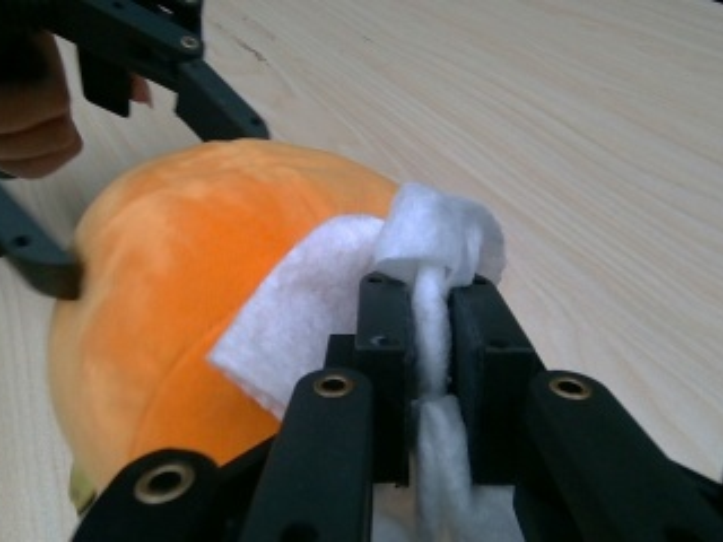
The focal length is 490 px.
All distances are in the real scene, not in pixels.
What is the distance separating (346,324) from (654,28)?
415 mm

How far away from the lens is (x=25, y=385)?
0.205 metres

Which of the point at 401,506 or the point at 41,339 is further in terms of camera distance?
the point at 41,339

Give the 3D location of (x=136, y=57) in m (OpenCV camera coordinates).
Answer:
(-0.076, -0.072, 0.166)

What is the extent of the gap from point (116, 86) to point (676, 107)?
1.043 ft

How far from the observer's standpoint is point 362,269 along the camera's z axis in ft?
0.318

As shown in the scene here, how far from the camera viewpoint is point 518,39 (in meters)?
0.377

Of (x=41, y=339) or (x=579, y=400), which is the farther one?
(x=41, y=339)

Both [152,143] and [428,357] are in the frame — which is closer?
[428,357]

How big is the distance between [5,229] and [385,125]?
0.235 metres

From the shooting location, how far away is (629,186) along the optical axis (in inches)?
10.23

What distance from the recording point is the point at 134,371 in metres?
0.117

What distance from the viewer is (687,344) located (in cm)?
19.6

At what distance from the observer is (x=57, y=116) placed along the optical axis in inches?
7.49

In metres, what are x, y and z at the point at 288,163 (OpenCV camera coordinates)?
(-0.018, -0.026, 0.121)

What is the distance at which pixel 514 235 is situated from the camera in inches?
9.52

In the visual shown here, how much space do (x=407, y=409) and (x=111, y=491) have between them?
0.136 ft
